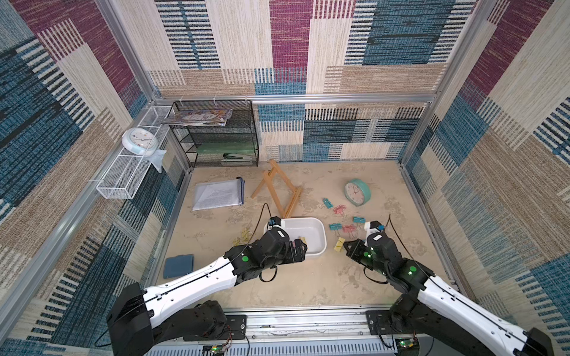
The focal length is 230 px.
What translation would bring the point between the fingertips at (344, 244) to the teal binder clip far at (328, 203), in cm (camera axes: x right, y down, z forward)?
-1.7, -12.4, 23.5
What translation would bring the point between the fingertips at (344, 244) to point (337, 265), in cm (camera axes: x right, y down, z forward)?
-1.1, 10.2, 7.3
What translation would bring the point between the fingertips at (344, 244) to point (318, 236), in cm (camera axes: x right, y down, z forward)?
-7.3, 0.4, 13.5
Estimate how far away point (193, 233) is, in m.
0.971
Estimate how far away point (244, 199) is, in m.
1.076
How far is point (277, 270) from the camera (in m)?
0.667
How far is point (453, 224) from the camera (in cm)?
90.8
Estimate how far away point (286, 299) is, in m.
0.806
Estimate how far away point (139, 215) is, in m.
0.862
